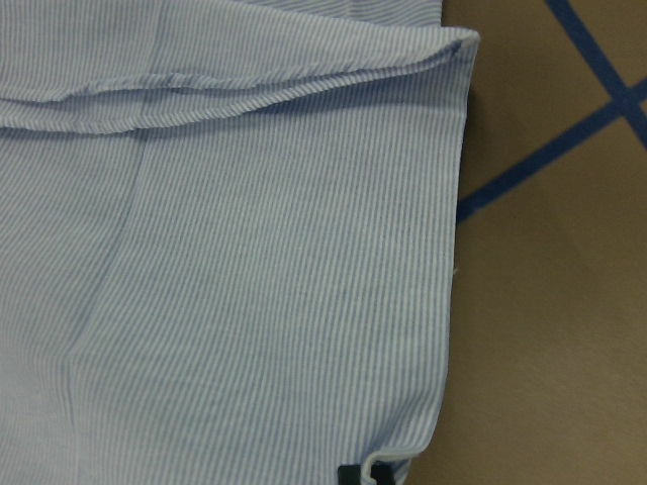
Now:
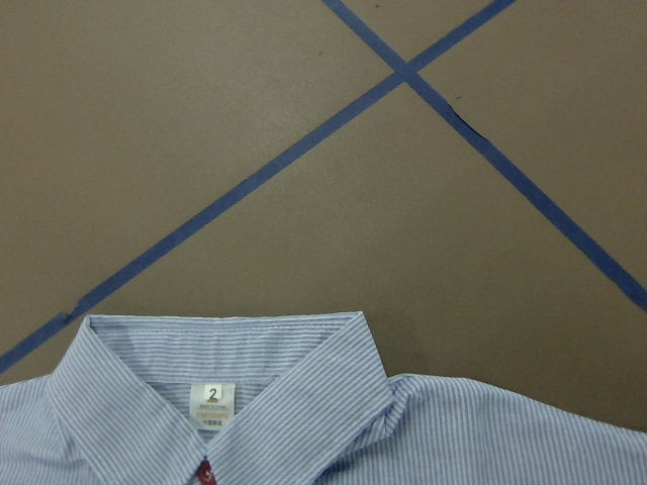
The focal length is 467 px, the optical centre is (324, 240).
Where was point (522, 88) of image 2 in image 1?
out of view
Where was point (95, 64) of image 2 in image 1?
out of view
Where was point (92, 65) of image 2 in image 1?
out of view
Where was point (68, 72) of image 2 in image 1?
out of view
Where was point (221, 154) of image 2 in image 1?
out of view
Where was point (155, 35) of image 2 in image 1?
out of view
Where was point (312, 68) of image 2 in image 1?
out of view
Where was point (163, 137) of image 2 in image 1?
out of view
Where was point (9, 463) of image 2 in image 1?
out of view
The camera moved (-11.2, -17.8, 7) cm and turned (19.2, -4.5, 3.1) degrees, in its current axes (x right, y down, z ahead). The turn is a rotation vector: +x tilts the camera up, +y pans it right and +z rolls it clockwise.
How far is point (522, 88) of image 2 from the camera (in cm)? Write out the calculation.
Same point in image 1: out of view, so can't triangulate
Depth ≈ 29.4 cm
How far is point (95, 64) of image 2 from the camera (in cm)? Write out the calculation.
Same point in image 1: out of view, so can't triangulate
Depth ≈ 34.8 cm
